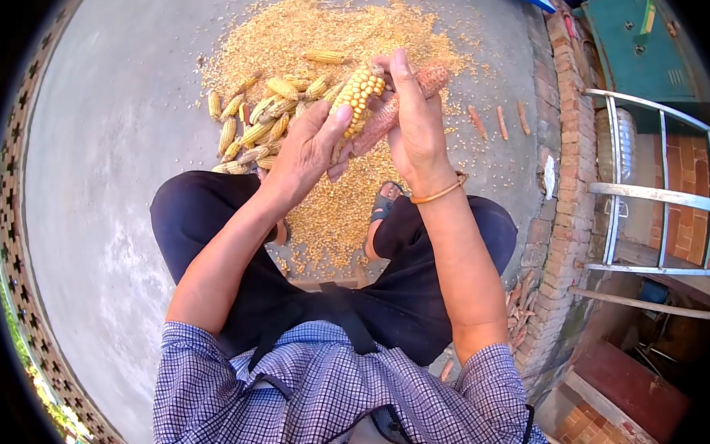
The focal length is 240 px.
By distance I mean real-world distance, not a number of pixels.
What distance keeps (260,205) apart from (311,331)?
8.37 inches

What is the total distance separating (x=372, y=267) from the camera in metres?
0.789

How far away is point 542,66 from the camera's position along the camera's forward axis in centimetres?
73.2

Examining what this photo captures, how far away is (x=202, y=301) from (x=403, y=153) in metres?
0.280

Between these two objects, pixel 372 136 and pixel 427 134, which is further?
pixel 372 136

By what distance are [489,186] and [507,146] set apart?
182 millimetres

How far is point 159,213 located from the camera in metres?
0.234

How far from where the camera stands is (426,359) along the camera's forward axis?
0.394m

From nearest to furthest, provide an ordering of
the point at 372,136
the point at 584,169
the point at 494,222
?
the point at 372,136 < the point at 494,222 < the point at 584,169

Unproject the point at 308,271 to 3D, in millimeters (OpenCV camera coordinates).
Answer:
(-152, 161, 777)

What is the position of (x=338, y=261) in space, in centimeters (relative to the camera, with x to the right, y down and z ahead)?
(-5.3, 12.6, 77.9)

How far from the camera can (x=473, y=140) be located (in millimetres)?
765

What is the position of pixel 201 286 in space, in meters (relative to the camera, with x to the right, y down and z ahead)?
(-0.178, 0.073, 0.233)

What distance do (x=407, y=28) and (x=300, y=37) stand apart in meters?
0.368

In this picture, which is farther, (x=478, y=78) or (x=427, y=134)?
(x=478, y=78)

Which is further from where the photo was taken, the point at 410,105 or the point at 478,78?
the point at 478,78

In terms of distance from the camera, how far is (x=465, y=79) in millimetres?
721

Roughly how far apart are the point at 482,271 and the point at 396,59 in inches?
9.72

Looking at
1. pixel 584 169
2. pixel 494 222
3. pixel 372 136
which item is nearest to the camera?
pixel 372 136

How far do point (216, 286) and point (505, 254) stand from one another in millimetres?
381

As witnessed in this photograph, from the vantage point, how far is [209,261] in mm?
237

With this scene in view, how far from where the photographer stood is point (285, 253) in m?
0.763

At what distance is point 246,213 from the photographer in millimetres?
238
